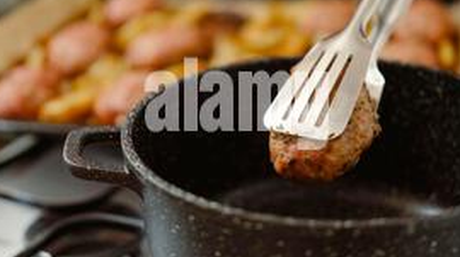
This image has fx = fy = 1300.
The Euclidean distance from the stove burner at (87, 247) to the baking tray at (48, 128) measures 5.7 inches.
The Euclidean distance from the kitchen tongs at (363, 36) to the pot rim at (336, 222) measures 7.6 inches.
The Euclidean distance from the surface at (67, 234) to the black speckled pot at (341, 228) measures 11.4 inches.
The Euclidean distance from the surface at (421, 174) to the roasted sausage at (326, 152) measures 5.1 inches.
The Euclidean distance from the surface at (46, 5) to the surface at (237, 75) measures 17.7 inches.
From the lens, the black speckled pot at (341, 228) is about 25.7 inches away.
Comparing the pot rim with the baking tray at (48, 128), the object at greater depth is the baking tray.
